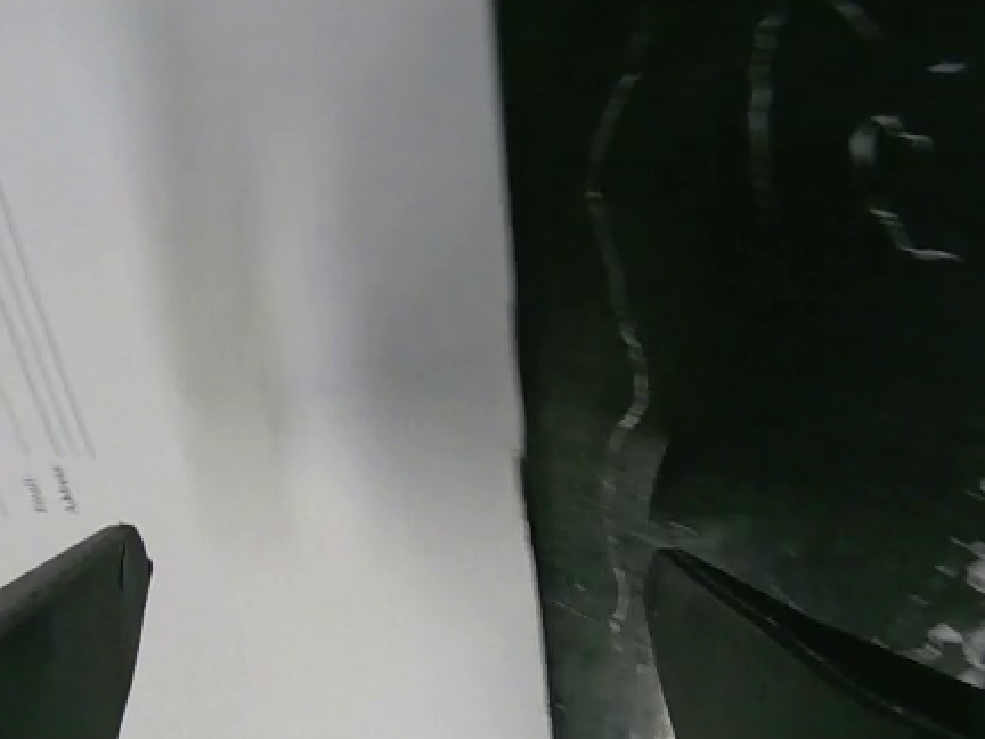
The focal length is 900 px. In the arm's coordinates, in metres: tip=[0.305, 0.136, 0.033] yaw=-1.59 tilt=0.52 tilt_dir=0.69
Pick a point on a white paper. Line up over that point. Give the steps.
White paper: pixel (80, 215)
Where the gripper would land: (435, 496)
Offset right in the image ≈ -0.066 m
Offset up in the image ≈ 0.051 m
Image right, in the arm's axes = (cos(yaw), sin(yaw)) = (cos(-1.59), sin(-1.59)) = (-0.019, -1.000)
Image up, in the arm's axes = (-sin(yaw), cos(yaw)) = (1.000, -0.019)
Move = offset right × image right + offset up × image up = -0.066 × (-0.019, -1.000) + 0.051 × (1.000, -0.019) = (0.052, 0.065) m
New position = tip + move = (0.305, 0.136) + (0.052, 0.065) = (0.357, 0.201) m
Length of the move = √(0.052² + 0.065²) = 0.083 m
Lined up already (within 0.02 m)? 0.083 ≥ 0.02, so no
